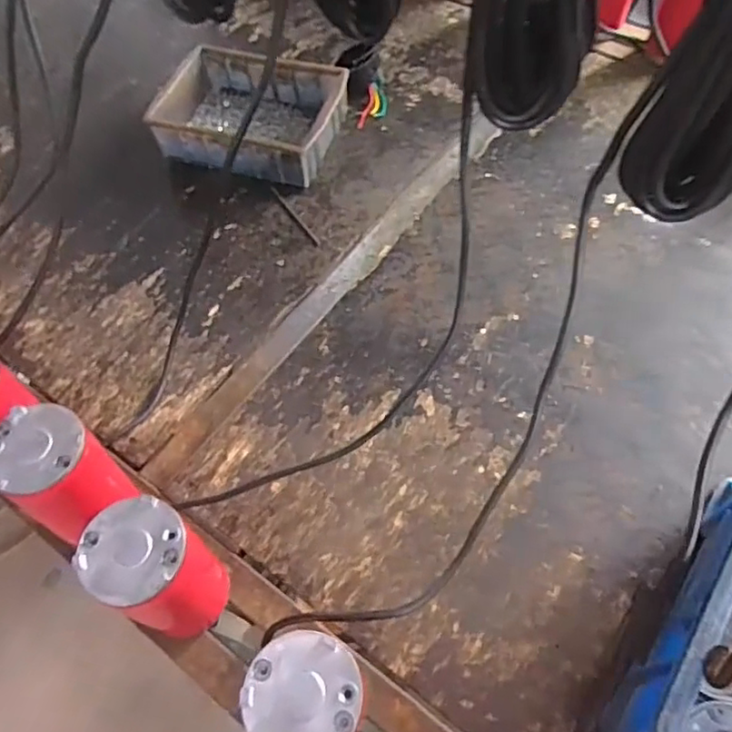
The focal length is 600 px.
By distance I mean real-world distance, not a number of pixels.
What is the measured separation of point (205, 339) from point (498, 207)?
1.386 ft

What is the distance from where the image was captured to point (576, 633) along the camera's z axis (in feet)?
1.81

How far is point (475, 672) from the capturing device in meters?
0.54

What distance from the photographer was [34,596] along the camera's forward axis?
138.1cm

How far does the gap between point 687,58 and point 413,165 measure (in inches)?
23.14

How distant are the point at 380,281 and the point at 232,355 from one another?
0.670ft

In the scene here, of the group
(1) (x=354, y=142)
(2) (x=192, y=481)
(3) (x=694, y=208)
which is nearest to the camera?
(3) (x=694, y=208)

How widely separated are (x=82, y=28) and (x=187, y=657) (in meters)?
0.98

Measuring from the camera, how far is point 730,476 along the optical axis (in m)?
0.62

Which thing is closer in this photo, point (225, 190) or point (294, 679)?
point (294, 679)

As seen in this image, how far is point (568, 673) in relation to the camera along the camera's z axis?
1.737ft

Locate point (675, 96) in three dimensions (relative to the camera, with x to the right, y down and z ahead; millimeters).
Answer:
(163, -142, 318)

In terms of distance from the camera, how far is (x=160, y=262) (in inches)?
31.35

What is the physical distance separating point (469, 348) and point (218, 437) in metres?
0.30

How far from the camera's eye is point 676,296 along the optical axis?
75.5cm

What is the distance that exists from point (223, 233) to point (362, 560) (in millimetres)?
469

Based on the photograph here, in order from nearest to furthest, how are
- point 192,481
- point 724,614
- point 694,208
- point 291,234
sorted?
point 694,208 < point 724,614 < point 192,481 < point 291,234

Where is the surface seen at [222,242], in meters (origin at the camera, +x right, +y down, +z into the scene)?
(-0.192, -0.165, 0.806)

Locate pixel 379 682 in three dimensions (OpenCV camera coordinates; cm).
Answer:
(1.2, 27.8, 53.1)

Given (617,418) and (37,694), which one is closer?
(617,418)

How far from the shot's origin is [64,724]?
3.998ft

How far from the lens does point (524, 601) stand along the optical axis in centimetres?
57.1

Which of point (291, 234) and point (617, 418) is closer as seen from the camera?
point (617, 418)
